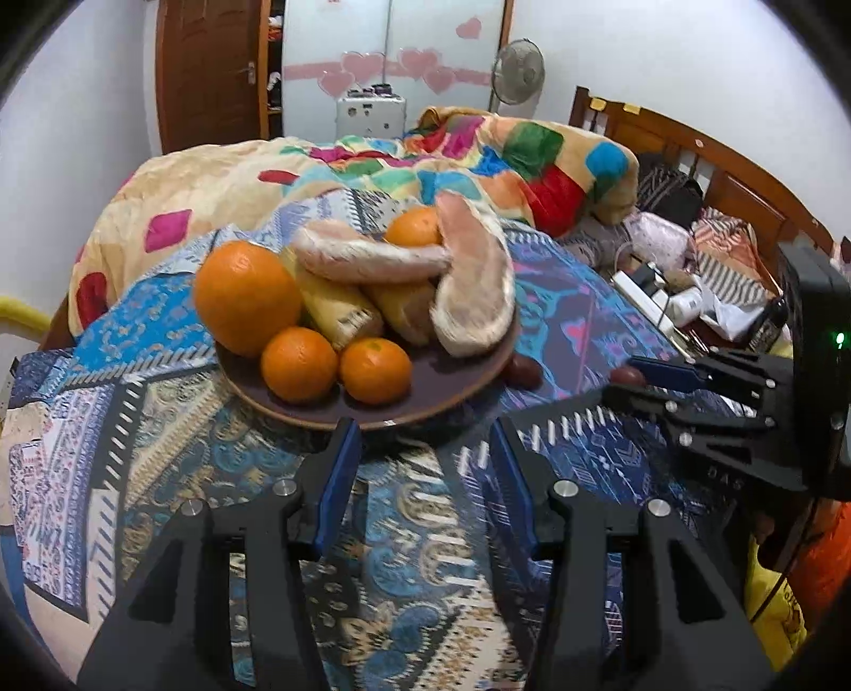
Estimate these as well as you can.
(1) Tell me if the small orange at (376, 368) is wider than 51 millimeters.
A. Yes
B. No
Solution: B. No
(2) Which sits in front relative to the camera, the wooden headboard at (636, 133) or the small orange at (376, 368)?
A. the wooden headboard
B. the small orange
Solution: B. the small orange
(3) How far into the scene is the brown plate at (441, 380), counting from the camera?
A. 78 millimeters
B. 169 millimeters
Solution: B. 169 millimeters
